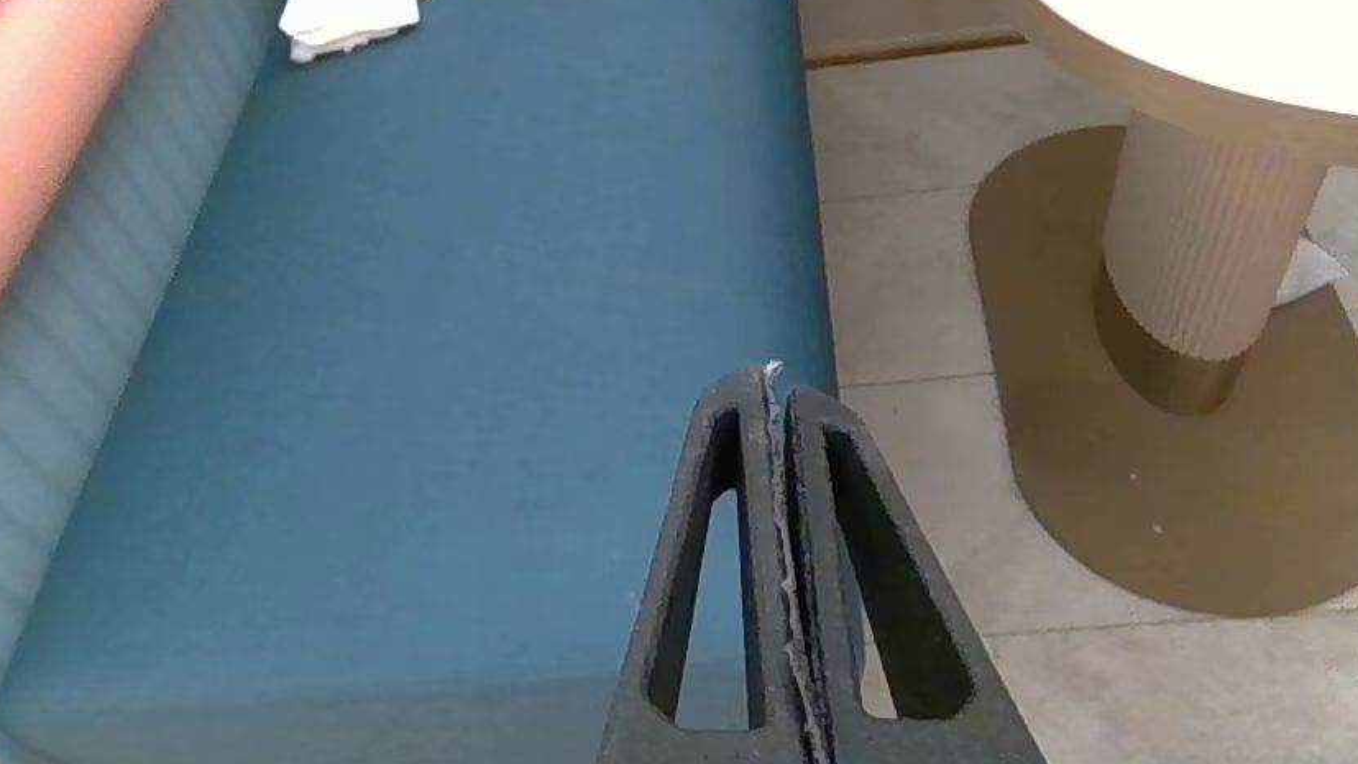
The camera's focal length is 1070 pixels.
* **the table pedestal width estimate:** 40.2 cm.
